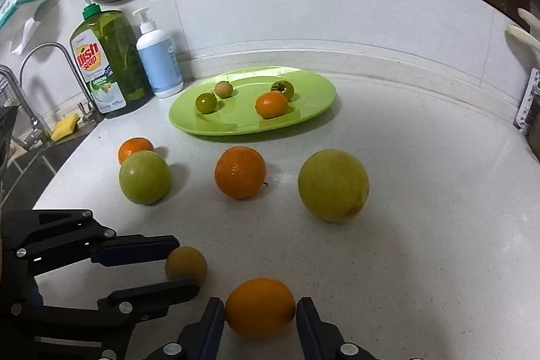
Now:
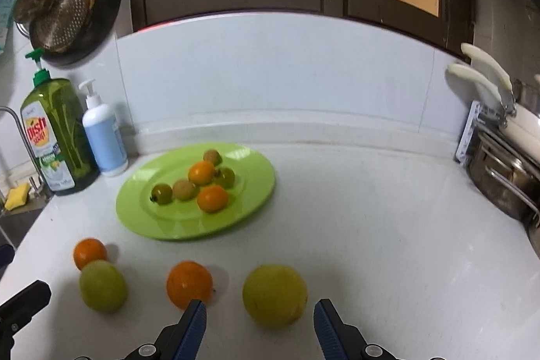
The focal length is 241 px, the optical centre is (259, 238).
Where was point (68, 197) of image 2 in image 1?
[119, 118]
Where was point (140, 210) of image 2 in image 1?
[194, 113]
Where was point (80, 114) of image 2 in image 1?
[134, 41]
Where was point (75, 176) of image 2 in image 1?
[127, 98]
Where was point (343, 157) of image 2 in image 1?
[404, 93]
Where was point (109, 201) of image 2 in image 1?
[162, 115]
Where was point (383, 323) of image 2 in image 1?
[444, 245]
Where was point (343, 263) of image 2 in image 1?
[404, 178]
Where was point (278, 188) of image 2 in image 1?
[338, 107]
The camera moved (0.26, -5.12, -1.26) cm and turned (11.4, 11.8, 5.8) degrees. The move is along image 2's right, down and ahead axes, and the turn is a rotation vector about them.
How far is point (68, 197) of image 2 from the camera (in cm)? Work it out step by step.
Match in image 1: (119, 118)
Lens distortion: too large to triangulate
Estimated depth ≈ 34.2 cm
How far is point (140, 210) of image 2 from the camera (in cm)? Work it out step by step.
Match in image 1: (194, 113)
Lens distortion: too large to triangulate
Estimated depth ≈ 28.1 cm
